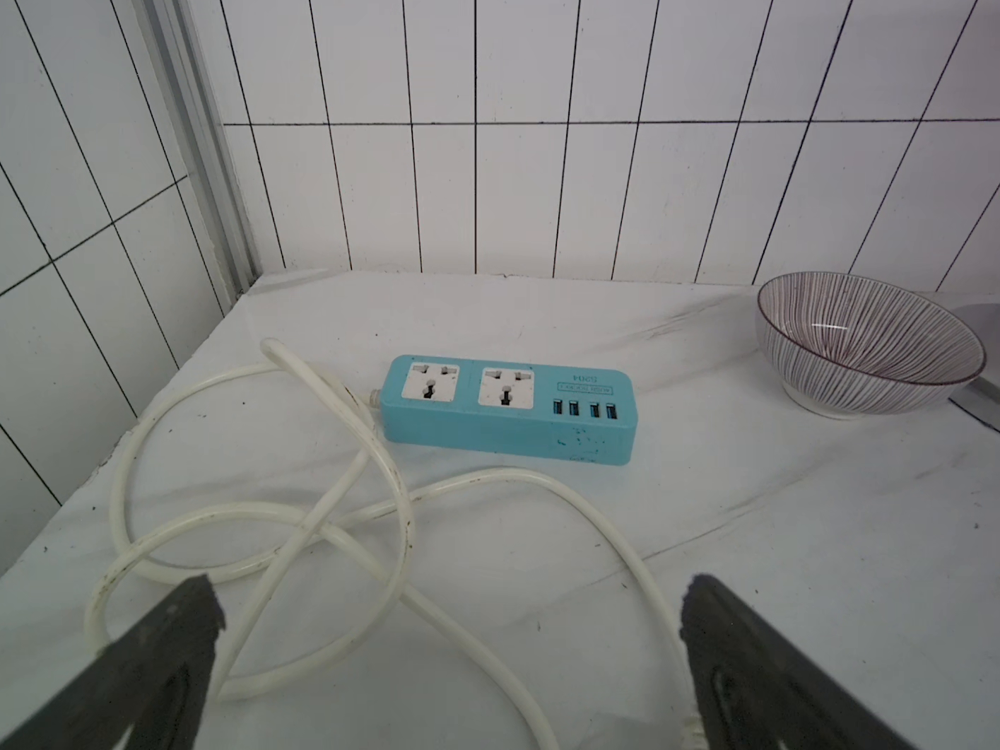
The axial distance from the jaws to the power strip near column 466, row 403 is 17.2 centimeters.
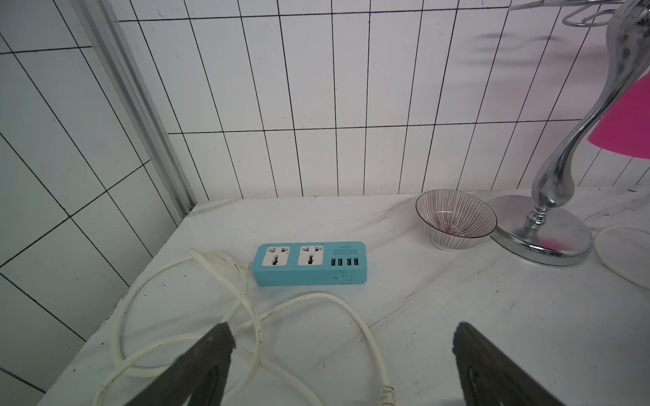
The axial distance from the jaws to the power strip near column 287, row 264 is 17.5 centimeters.
